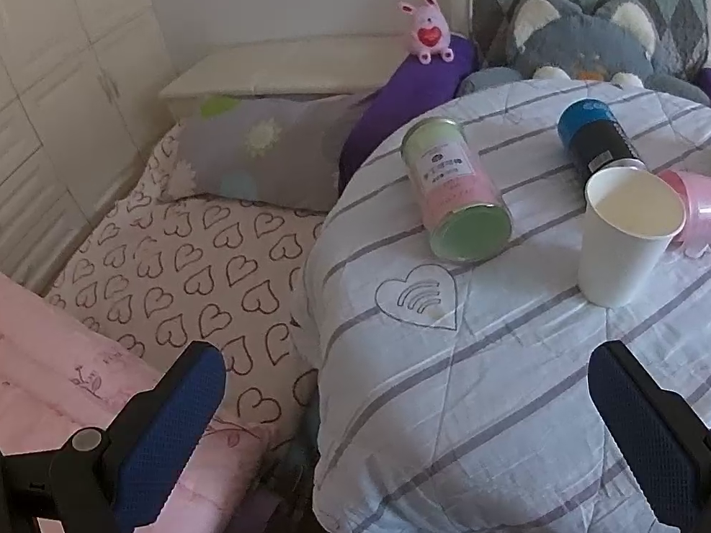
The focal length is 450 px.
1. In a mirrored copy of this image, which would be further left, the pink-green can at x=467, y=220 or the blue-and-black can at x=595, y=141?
The blue-and-black can.
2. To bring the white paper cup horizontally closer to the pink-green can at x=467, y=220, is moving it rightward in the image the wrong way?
Yes.
